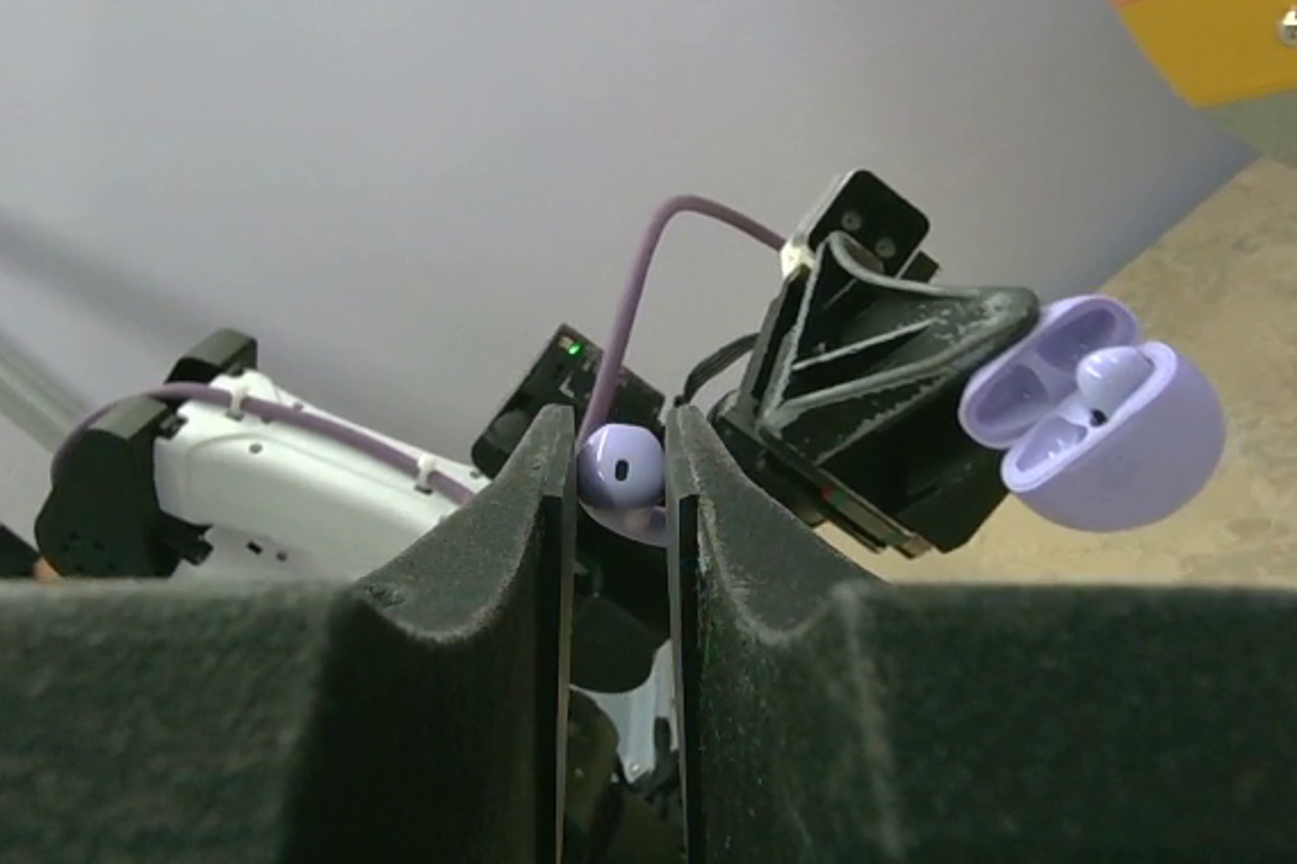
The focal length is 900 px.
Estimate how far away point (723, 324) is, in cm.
72.4
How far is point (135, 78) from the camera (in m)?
0.691
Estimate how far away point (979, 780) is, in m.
0.031
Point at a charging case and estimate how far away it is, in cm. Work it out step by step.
Position in the image: (1124, 470)
Endpoints: (1017, 344), (1180, 507)
Size in pixels = √((1180 - 1017)² + (507 - 344)²) = 231 px
True size ≈ 5.0 cm
Depth = focal length · true size / size in pixels = 900 · 5.0 / 231 = 19.5 cm
